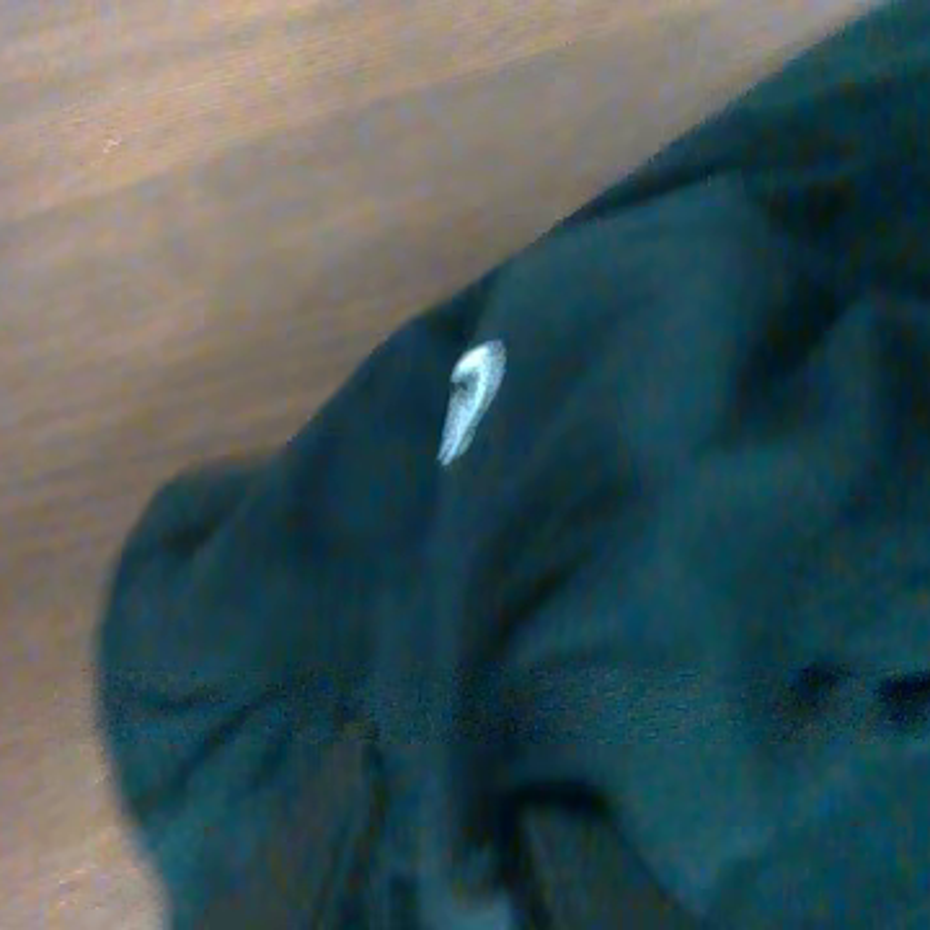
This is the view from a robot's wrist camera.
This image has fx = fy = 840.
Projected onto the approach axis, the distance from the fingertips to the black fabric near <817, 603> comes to 8 cm.
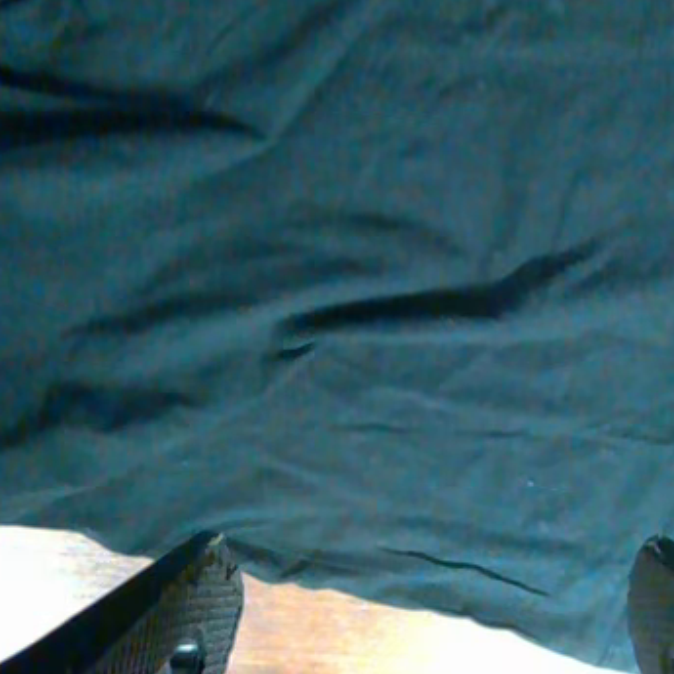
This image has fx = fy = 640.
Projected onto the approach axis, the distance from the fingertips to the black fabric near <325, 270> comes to 16 cm.
